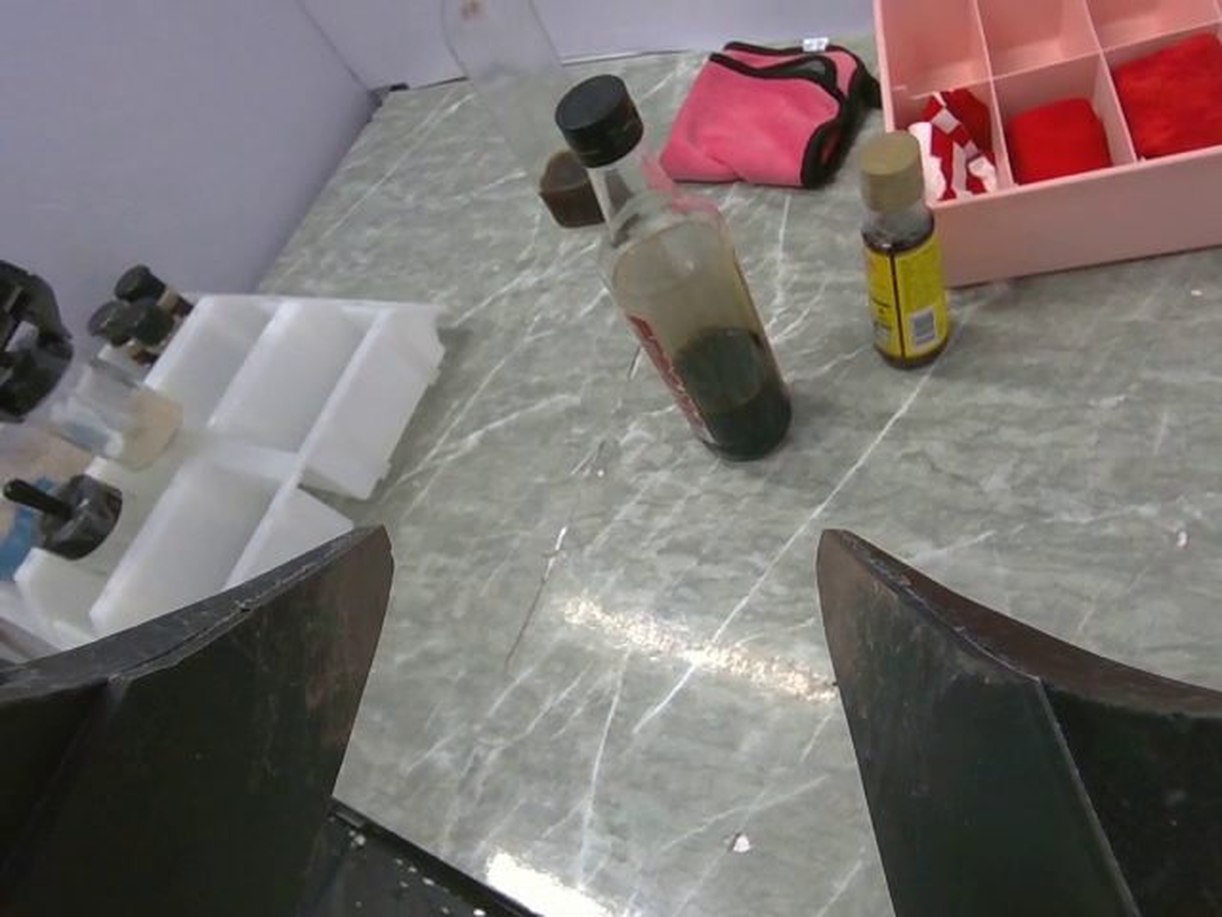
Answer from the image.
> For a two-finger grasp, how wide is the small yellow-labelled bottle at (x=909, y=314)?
Probably around 0.036 m.
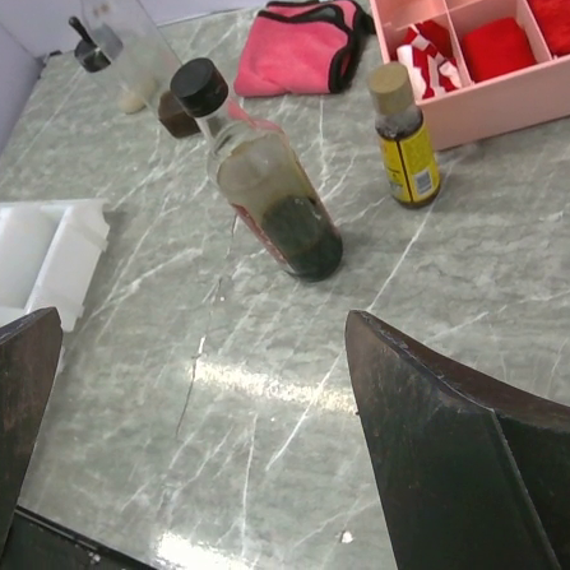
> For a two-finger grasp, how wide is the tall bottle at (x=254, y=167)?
Probably around 0.058 m.
